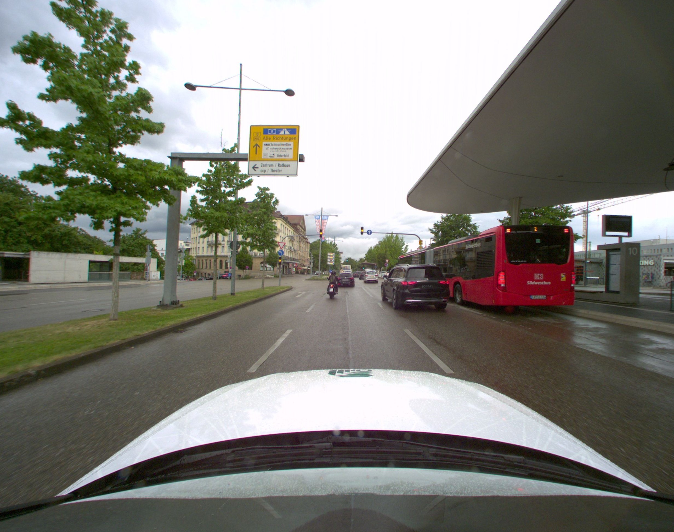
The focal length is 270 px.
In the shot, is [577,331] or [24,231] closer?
[577,331]

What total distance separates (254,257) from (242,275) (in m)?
6.35

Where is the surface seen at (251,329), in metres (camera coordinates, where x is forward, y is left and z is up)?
(7.15, 2.26, -1.66)

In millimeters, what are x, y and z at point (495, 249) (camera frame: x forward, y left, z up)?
(8717, -5335, 550)

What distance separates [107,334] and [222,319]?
9.28 feet

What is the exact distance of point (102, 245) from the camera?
72262 millimetres

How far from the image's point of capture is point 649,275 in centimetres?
3272

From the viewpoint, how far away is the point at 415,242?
97.9ft

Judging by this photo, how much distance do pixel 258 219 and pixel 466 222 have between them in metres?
33.8

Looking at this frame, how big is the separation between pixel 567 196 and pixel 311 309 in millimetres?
20946

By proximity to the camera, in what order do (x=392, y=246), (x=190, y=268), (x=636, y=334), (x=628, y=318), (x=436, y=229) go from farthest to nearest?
(x=190, y=268)
(x=392, y=246)
(x=436, y=229)
(x=628, y=318)
(x=636, y=334)

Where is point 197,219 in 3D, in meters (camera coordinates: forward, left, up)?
(12.11, 6.17, 2.04)

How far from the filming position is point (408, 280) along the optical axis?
9.42 m

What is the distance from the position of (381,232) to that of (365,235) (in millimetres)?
1790

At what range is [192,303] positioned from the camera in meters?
12.7

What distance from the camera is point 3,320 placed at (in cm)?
985

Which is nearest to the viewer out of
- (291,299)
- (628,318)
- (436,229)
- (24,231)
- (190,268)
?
(628,318)

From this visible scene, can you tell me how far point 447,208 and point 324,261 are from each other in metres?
32.2

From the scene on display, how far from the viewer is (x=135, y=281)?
1431 inches

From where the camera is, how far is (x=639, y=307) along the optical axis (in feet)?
30.0

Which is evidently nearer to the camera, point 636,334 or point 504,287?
point 636,334

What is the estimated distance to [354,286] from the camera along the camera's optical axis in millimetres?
25881

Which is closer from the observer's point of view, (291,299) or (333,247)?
(291,299)
